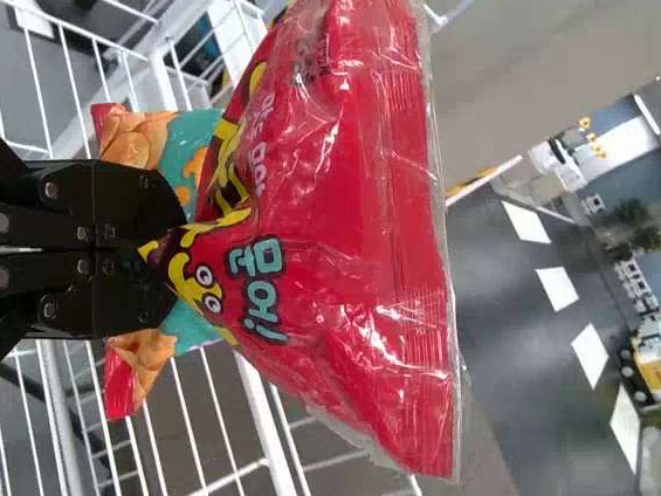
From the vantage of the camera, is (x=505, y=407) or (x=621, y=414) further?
(x=621, y=414)

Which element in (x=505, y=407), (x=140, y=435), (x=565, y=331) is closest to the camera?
(x=140, y=435)

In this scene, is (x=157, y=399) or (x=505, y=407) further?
(x=505, y=407)

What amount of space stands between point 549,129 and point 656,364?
635.9 cm

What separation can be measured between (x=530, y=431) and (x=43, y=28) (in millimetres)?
3649

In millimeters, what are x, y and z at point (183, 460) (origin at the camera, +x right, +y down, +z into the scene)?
(-138, 199, 431)

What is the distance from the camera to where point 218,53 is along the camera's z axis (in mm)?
1875

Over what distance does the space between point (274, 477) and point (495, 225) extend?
214.98 inches

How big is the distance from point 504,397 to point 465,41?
9.147ft

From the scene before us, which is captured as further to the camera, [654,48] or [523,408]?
[523,408]

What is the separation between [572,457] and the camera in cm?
365.1

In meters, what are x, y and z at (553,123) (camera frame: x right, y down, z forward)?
(0.841, -0.470, 1.697)

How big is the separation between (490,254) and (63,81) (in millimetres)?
4150

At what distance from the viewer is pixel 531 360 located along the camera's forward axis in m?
4.10

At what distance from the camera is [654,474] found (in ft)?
16.32

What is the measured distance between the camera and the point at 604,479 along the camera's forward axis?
12.970 ft

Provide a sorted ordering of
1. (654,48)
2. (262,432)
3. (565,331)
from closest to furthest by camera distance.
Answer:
1. (262,432)
2. (654,48)
3. (565,331)

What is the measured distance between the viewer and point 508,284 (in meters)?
4.66

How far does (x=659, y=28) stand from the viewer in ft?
4.21

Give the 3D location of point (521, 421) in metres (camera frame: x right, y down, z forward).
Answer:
(1.387, 1.264, 3.283)

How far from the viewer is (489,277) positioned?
436.4 cm

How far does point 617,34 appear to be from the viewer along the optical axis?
123.7cm

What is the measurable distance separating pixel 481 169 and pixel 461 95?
2.235 feet
